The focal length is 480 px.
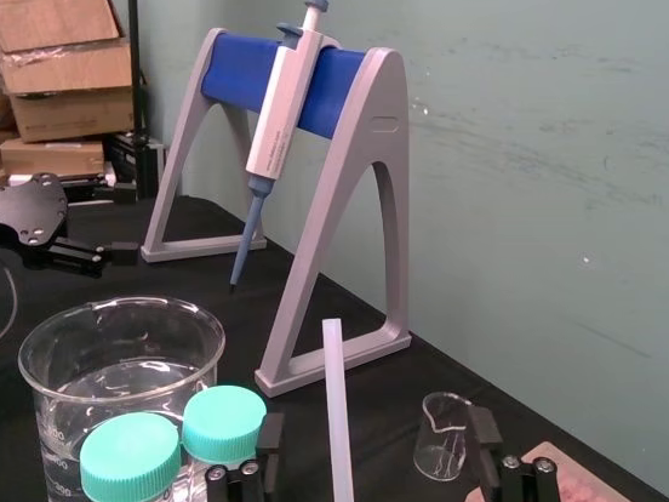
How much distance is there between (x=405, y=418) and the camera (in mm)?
388

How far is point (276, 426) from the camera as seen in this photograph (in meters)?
0.163

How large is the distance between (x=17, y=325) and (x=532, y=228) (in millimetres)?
623

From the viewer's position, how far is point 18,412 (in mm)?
352

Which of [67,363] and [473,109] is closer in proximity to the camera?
[67,363]

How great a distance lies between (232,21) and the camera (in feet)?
4.092

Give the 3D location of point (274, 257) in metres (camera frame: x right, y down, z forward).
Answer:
(-0.081, 0.009, 0.649)

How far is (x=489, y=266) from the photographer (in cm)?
73.0

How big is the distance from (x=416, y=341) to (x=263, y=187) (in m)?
0.226

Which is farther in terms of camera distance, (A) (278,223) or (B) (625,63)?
(A) (278,223)

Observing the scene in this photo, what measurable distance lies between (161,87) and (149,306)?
5.372ft

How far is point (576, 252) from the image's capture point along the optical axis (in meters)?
0.619

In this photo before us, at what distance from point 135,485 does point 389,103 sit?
0.289 m

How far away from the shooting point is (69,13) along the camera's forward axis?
159.7 centimetres

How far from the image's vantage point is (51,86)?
1.597 meters

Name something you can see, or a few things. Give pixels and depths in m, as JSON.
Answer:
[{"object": "translucent white stirring rod", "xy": [338, 420], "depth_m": 0.162}]

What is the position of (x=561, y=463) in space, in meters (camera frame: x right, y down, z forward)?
(0.139, 0.130, 0.283)
